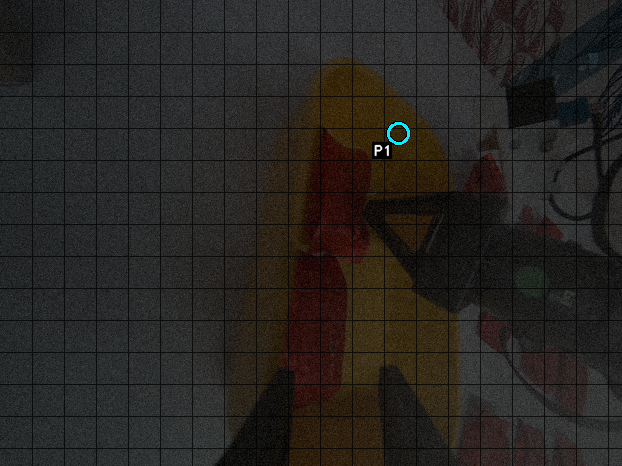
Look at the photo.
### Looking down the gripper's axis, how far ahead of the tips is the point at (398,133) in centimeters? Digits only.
17.4

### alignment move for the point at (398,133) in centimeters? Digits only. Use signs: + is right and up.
[+5.1, +5.4]

